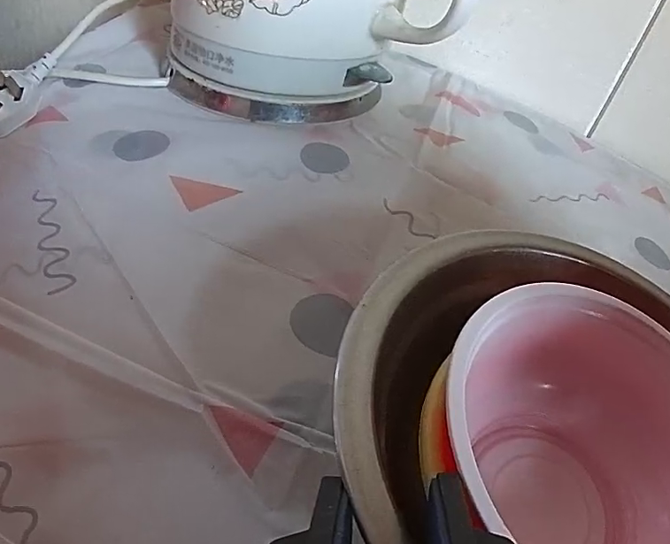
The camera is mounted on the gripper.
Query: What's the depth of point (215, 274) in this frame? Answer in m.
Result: 0.219 m.
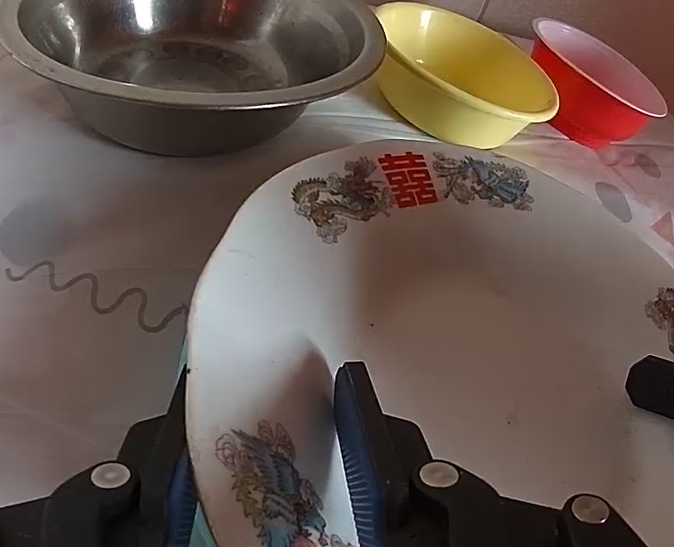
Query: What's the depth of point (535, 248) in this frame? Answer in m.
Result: 0.184 m.
